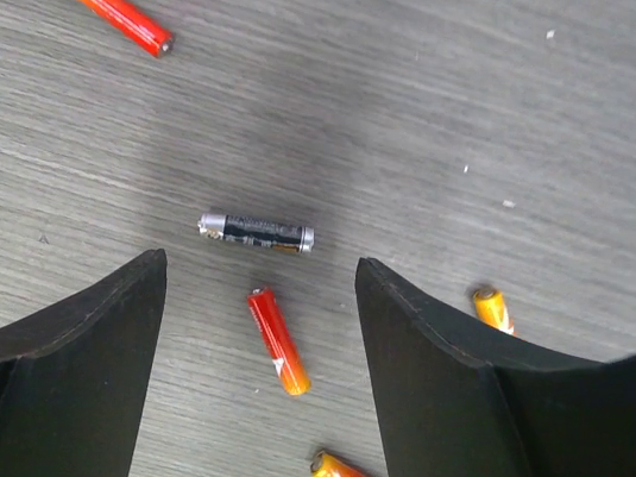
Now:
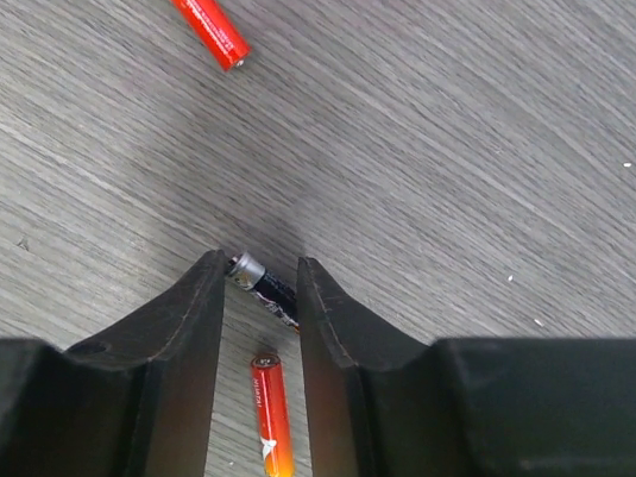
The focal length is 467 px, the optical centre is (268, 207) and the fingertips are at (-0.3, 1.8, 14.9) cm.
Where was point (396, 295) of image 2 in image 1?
[359, 209]
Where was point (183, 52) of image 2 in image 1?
[123, 54]
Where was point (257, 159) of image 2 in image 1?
[205, 123]
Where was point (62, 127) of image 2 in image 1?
[48, 139]
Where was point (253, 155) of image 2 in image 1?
[201, 120]
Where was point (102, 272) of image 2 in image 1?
[108, 247]
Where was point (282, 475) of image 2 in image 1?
[298, 390]
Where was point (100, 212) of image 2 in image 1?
[93, 199]
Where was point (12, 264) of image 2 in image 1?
[39, 257]
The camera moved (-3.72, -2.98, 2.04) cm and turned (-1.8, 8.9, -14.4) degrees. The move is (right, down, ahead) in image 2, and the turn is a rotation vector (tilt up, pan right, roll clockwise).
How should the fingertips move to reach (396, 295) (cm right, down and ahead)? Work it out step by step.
Same point in image 1: (359, 209)
Lens distortion: small
Corrected for the turn = (359, 209) rotated by (1.8, -8.9, 14.4) degrees = (285, 208)
Shift in x = 285 − 396 = -111 px
Pixels from centre = 285 − 268 = 17 px
Depth = (focal length × move right − pixels from centre × move ahead) / shift = (467 × (-3.72) − 17 × 2.04) / (-111) = (-1737.24 − 34.68) / (-111) = -1771.92 / (-111) = 16.0 cm
Right of the camera = (x − centre x) × depth / focal length = (396 − 268) × 16.0 / 467 = 4.4 cm
Down from the camera = (y − centre y) × depth / focal length = (295 − 207) × 16.0 / 467 = 3.0 cm
From the fingertips = (right, down, depth) − fingertips = (4.4, 3.0, 16.0) − (-0.3, 1.8, 14.9) = (4.7, 1.2, 1.1) cm
Is that point where the fingertips would close? maybe
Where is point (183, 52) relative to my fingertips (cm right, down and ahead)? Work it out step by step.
Same point in image 1: (123, 54)
Lens distortion: small
Corrected for the turn = (123, 54) rotated by (1.8, -8.9, 14.4) degrees = (86, -15)
Shift in x = 86 − 183 = -97 px
Pixels from centre = 86 − 268 = -182 px
Depth = (focal length × move right − pixels from centre × move ahead) / shift = (467 × (-3.72) − (-182) × 2.04) / (-97) = (-1737.24 − (-371.28)) / (-97) = -1365.96 / (-97) = 14.1 cm
Right of the camera = (x − centre x) × depth / focal length = (183 − 268) × 14.1 / 467 = -2.6 cm
Down from the camera = (y − centre y) × depth / focal length = (52 − 207) × 14.1 / 467 = -4.7 cm
From the fingertips = (right, down, depth) − fingertips = (-2.6, -4.7, 14.1) − (-0.3, 1.8, 14.9) = (-2.3, -6.5, -0.8) cm
Is that point where the fingertips would close? no
